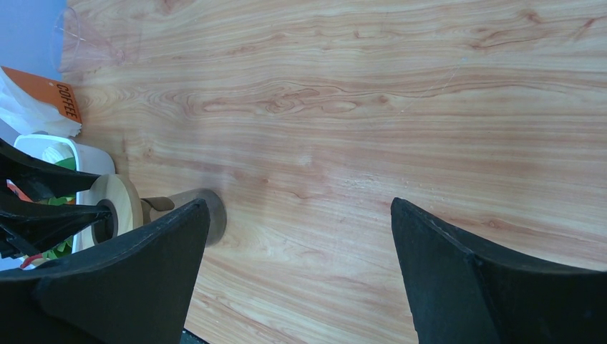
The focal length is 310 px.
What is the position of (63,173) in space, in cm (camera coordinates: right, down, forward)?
(-26.3, 0.4, 33.7)

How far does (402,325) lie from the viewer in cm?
31.3

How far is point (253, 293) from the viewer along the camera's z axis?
42.1cm

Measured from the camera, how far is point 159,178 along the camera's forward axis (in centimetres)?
54.1

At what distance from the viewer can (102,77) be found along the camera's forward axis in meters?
0.658

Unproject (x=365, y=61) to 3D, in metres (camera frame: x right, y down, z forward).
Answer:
(0.072, -0.121, 0.340)

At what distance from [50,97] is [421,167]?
2.568ft

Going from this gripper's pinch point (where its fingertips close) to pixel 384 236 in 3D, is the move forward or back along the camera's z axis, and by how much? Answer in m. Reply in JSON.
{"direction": "forward", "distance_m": 0.176}

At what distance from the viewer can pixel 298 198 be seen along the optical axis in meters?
0.385

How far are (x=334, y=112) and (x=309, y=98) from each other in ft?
0.131

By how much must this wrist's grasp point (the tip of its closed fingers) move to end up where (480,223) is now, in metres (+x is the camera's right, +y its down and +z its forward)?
(0.170, 0.030, 0.129)

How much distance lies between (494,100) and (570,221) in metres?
0.116

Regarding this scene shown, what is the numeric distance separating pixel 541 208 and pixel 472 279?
0.238 metres

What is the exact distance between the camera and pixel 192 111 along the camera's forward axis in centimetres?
49.6

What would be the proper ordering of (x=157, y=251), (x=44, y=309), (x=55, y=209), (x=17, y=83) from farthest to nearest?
(x=17, y=83), (x=55, y=209), (x=157, y=251), (x=44, y=309)

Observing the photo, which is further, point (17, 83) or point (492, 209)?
point (17, 83)

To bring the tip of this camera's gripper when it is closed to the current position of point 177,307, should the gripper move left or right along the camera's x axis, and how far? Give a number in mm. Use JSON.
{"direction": "left", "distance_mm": 39}

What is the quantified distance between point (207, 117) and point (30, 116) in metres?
0.437

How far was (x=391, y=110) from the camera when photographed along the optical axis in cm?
32.4

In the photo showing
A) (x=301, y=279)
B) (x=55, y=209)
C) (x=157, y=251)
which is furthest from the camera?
(x=301, y=279)

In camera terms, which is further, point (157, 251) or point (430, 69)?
point (430, 69)

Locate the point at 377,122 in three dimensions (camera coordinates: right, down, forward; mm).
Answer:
(83, -51, 332)

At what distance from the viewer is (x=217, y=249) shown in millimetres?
459

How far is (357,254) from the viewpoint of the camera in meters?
0.341

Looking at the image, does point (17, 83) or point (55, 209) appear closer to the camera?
point (55, 209)

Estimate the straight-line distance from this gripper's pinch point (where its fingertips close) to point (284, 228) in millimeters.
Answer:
252

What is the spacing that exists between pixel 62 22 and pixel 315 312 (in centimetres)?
95.7
